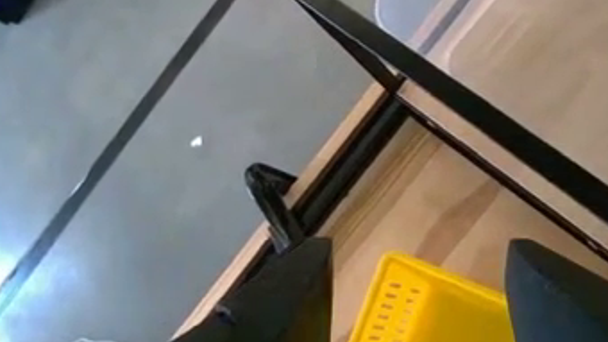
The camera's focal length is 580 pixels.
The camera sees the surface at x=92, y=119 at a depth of 223 centimetres.
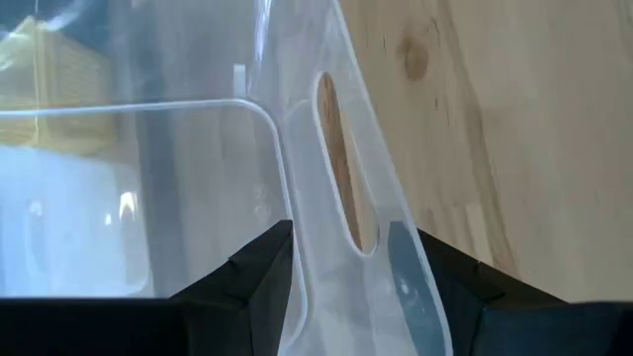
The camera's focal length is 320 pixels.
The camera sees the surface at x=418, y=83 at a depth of 23 centimetres.
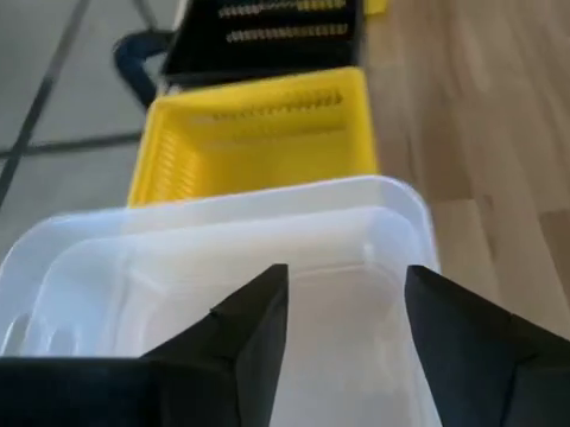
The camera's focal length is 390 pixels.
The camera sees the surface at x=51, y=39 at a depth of 230 centimetres.
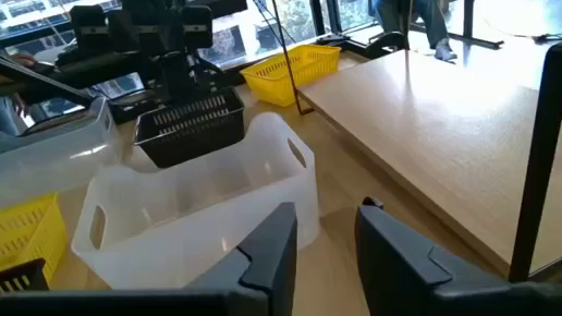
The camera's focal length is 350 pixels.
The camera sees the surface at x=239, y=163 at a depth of 44 centimetres.
